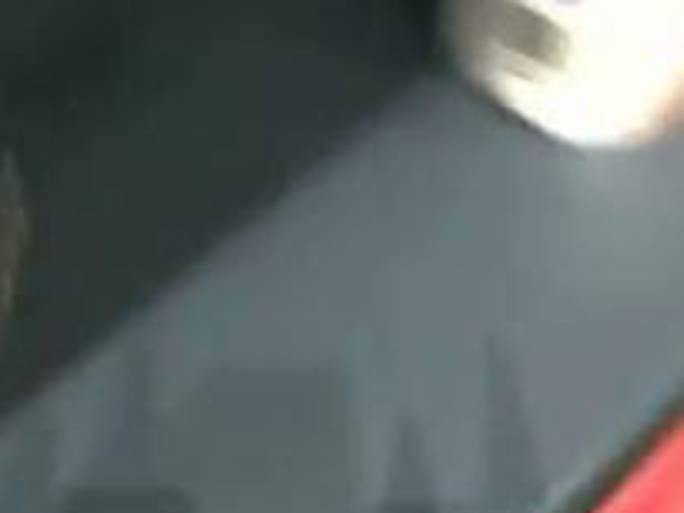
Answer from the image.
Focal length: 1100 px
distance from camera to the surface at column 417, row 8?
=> about 41.0 centimeters
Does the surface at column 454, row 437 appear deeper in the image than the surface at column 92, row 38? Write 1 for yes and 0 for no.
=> 0
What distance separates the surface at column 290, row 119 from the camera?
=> about 39.4 centimeters
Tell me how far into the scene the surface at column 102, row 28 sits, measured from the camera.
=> about 41.3 centimeters
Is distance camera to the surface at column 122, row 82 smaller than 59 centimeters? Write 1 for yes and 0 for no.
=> 1
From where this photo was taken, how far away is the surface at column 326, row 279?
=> about 37.0 centimeters
